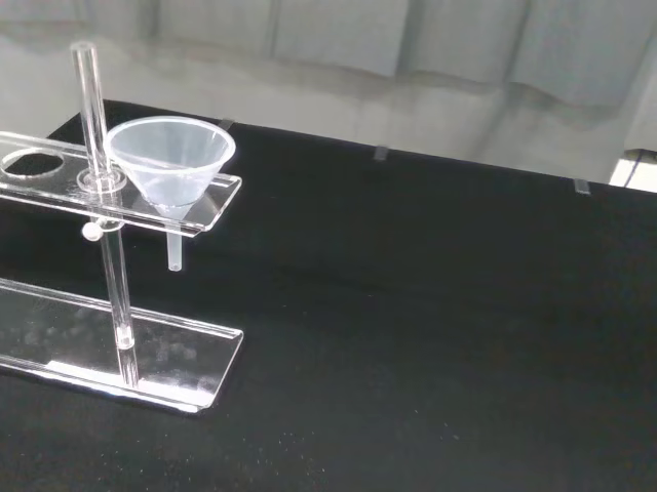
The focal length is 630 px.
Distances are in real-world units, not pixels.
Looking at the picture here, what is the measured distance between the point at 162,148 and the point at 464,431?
0.35m

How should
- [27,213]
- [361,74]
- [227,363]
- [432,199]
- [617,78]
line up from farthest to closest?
1. [361,74]
2. [617,78]
3. [432,199]
4. [27,213]
5. [227,363]

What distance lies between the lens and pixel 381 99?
1.27 m

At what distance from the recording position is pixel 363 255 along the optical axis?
2.417 feet

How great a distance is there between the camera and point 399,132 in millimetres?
1307

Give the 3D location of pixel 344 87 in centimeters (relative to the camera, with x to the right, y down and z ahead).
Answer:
(2.6, -32.3, 126.8)

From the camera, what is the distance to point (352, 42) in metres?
1.20

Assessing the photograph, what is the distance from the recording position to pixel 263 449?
51.2cm

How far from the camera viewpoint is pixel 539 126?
1242 mm

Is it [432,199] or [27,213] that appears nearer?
[27,213]

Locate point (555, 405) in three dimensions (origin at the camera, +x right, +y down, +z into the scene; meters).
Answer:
(0.207, 0.146, 0.582)

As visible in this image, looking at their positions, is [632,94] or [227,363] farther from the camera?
[632,94]

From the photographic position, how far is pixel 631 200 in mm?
903

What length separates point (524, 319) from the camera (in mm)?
674

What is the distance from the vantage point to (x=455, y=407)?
56.7 centimetres

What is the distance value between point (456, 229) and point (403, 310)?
18.2 cm

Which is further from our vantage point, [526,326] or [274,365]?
[526,326]

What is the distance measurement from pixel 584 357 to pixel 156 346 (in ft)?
1.38

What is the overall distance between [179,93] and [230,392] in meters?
0.95

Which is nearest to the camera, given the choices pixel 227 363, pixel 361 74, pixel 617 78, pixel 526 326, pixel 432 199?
pixel 227 363

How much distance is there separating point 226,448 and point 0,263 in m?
0.34

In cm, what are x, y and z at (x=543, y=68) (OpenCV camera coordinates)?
(39.1, -33.0, 116.4)

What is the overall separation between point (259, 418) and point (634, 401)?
351mm
